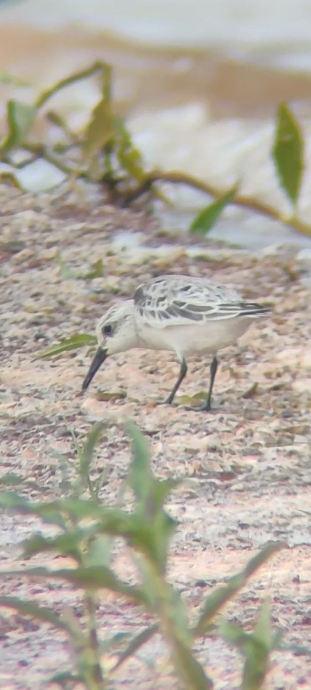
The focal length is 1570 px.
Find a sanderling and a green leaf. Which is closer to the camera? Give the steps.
Sanderling: at (175, 322), depth ≈ 111.0 cm
Green leaf: at (289, 152), depth ≈ 144.4 cm
Comparison: 111.0 < 144.4
Answer: sanderling
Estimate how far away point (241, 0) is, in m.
1.877
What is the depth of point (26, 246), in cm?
145.6
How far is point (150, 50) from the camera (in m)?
1.950
